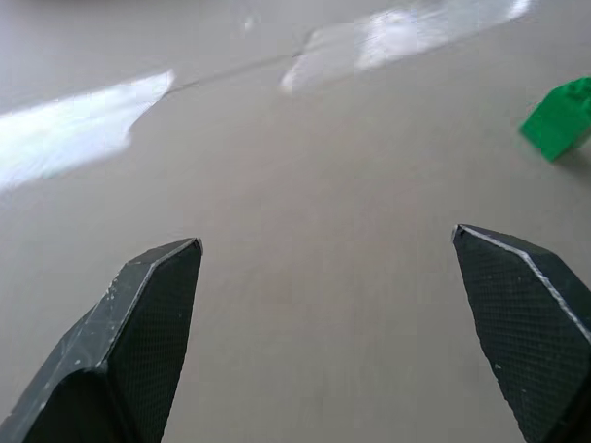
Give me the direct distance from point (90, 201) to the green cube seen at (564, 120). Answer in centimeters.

about 28.2 cm

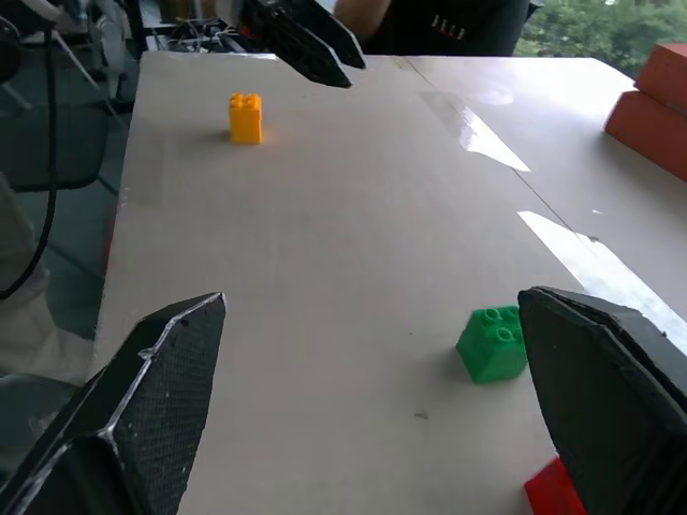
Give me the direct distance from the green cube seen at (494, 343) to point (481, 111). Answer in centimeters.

about 40.6 cm

